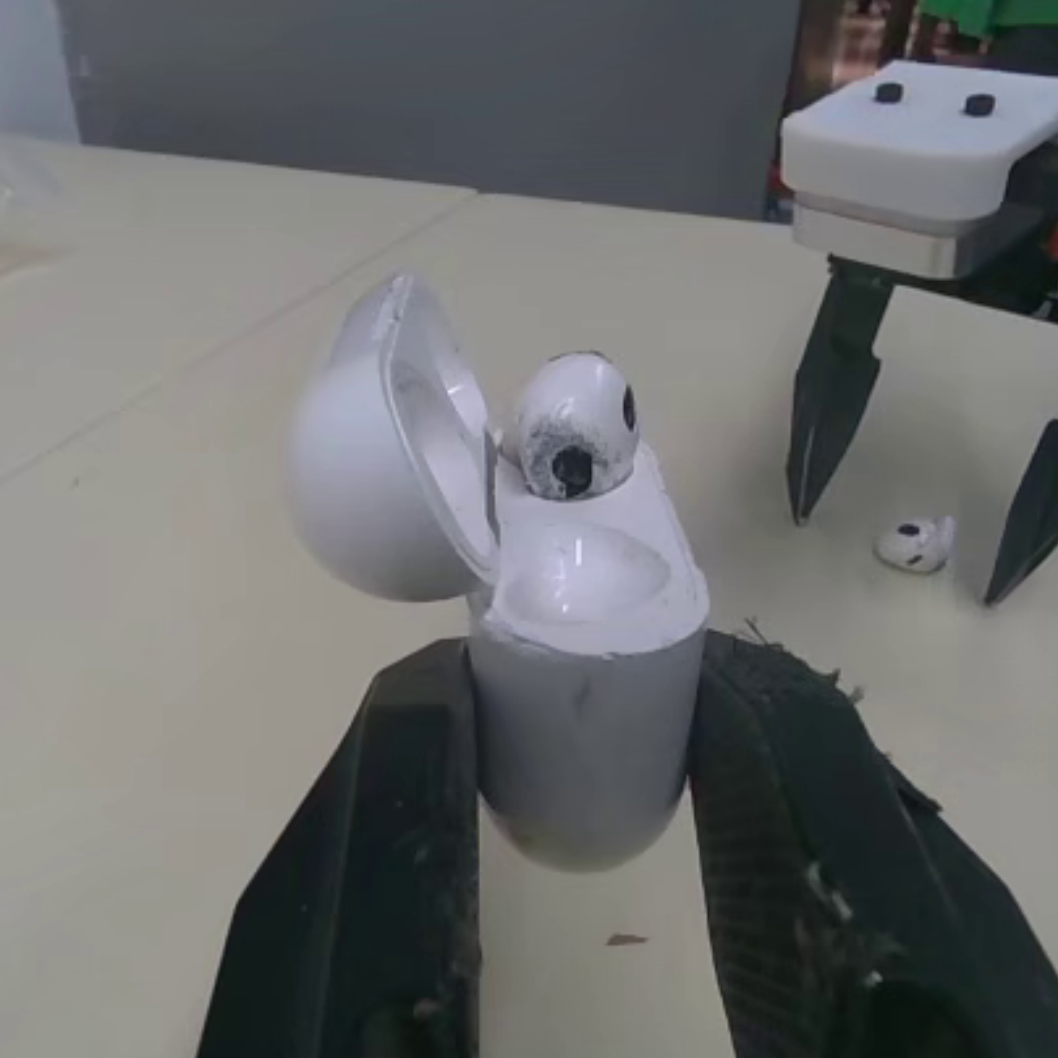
1. To grasp the earbud at (x=577, y=433), what opening width is needed? Reply in plain English.
That'd be about 0.011 metres.
